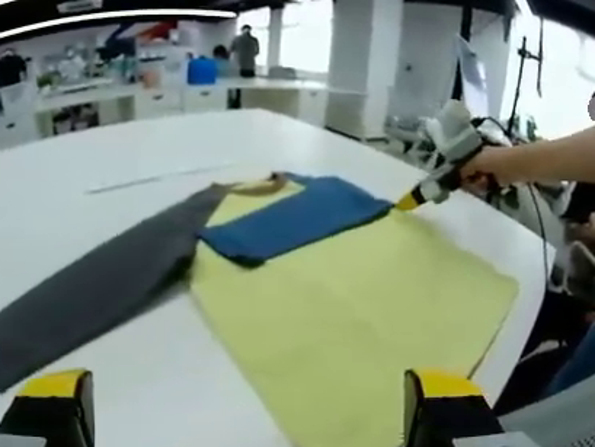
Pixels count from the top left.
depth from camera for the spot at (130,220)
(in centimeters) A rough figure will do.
38 centimeters
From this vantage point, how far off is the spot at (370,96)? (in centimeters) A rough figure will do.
386 centimeters
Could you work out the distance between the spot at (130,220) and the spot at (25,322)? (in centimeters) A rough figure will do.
21 centimeters
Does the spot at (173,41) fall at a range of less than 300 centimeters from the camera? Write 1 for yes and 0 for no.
0
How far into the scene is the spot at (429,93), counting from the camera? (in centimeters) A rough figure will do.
399 centimeters
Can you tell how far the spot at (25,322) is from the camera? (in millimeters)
196 millimeters
